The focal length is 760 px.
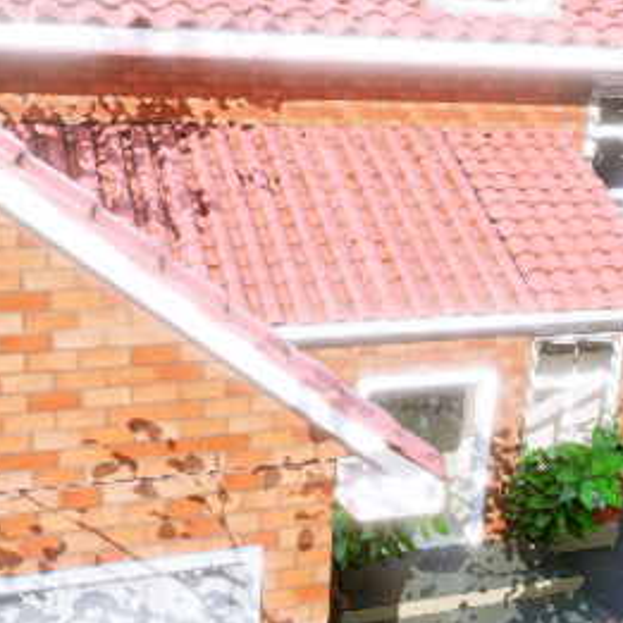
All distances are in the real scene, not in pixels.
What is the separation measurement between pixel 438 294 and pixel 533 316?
3.85 ft

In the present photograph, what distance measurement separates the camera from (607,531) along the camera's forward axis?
1050 centimetres

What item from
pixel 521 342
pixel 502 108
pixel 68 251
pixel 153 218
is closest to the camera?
pixel 68 251

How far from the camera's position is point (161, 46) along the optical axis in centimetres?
862

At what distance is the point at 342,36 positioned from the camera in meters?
9.43

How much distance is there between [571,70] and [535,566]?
6.73 metres

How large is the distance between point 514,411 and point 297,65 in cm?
505

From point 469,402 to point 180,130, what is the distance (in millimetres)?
5888

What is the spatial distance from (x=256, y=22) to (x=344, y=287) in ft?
10.8

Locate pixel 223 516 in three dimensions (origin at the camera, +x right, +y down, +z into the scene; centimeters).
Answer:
(-49, 112, 405)

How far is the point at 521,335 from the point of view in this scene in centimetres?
938

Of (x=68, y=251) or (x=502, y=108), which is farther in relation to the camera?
(x=502, y=108)

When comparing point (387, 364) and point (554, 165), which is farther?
point (554, 165)

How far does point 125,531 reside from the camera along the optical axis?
385 cm

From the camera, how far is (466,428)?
39.2 ft

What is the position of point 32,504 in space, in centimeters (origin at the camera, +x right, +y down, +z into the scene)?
(-141, 98, 364)

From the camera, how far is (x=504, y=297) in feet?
29.3

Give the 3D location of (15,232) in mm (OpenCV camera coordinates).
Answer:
(-1366, -359, 3384)

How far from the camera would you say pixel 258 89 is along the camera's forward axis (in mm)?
9767

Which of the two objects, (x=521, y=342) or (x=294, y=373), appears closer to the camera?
(x=294, y=373)

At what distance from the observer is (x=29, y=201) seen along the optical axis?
3109 mm

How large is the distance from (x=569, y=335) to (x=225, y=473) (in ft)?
21.7

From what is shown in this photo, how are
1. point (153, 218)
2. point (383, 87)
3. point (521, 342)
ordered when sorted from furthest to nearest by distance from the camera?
point (383, 87)
point (521, 342)
point (153, 218)
